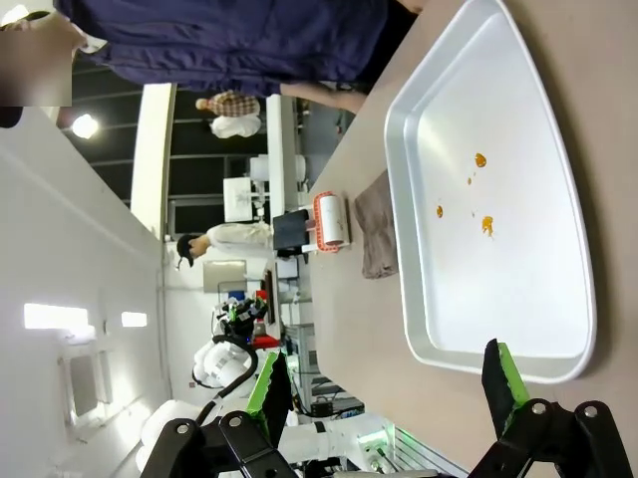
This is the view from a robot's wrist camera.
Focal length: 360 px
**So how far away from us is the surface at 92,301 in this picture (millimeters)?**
2983 mm

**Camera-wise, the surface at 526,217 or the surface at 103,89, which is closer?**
the surface at 526,217

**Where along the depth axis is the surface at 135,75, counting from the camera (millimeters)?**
634 mm

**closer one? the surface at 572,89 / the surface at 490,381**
the surface at 490,381

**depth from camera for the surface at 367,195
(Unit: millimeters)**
628 mm

